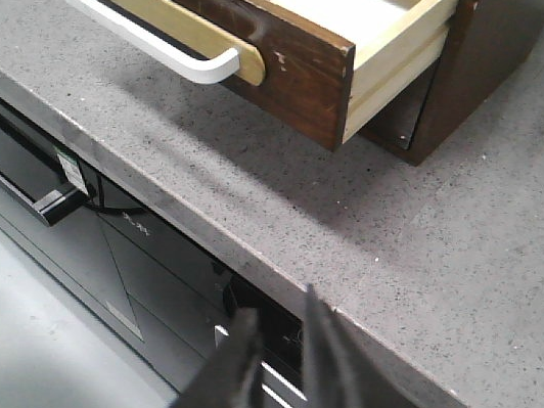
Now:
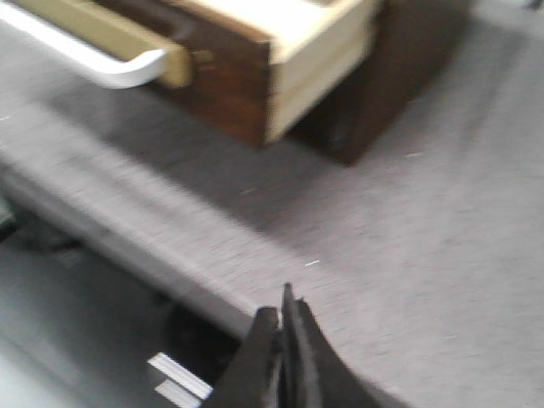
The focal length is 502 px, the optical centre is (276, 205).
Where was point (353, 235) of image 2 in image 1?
[418, 235]
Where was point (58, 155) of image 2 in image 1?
[135, 138]
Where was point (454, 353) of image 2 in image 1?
[517, 364]
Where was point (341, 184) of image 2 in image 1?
[408, 181]
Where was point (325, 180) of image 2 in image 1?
[392, 176]
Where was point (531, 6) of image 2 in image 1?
out of view
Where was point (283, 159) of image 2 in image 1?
[351, 152]
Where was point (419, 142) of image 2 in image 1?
[493, 141]
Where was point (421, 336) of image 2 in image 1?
[484, 345]
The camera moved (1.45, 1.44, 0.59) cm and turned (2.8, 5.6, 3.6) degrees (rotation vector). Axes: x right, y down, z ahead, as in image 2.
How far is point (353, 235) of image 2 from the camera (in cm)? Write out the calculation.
Same point in image 1: (418, 235)
Lens distortion: small
Without the rotation = (418, 235) rotated by (-2.8, -5.6, -3.6) degrees = (369, 251)
Shift in x = 369 − 353 = 16 px
Pixels from centre = 369 − 276 = 93 px
Depth = (focal length × move right − pixels from centre × move ahead) / shift = (502 × 1.45 − 93 × 0.59) / 16 = (727.9 − 54.87) / 16 = 673.03 / 16 = 42.1 cm
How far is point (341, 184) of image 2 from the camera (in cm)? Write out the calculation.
Same point in image 1: (408, 181)
Lens distortion: small
Without the rotation = (408, 181) rotated by (-2.8, -5.6, -3.6) degrees = (356, 199)
Shift in x = 356 − 341 = 15 px
Pixels from centre = 356 − 276 = 80 px
Depth = (focal length × move right − pixels from centre × move ahead) / shift = (502 × 1.45 − 80 × 0.59) / 15 = (727.9 − 47.2) / 15 = 680.7 / 15 = 45.4 cm
